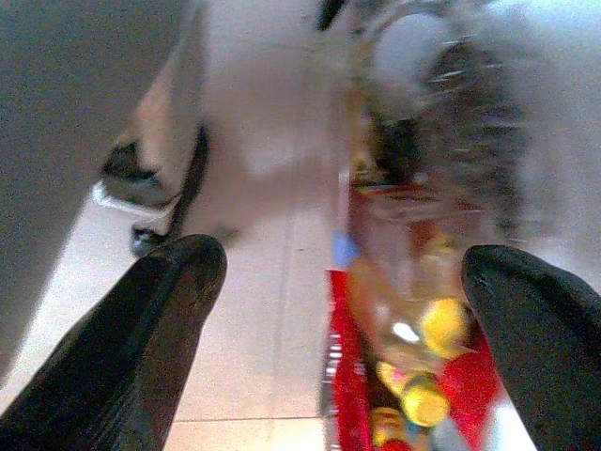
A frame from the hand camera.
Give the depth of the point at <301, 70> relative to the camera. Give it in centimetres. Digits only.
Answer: 61.2
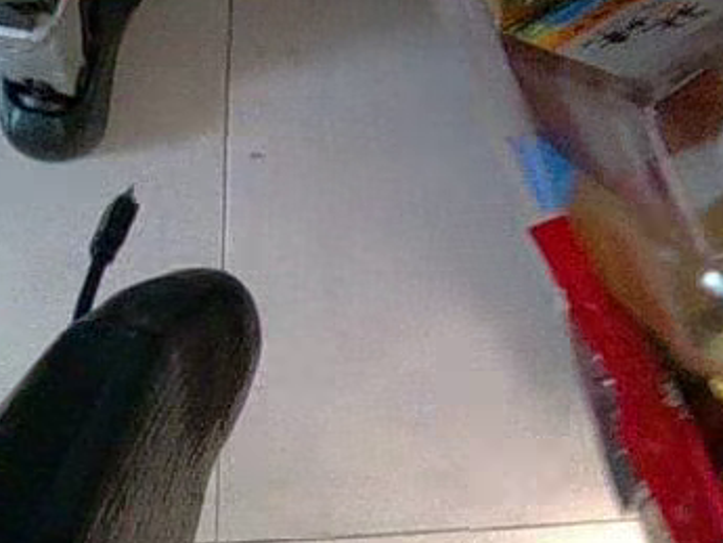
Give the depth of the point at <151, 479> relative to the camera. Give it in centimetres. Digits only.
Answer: 7.2
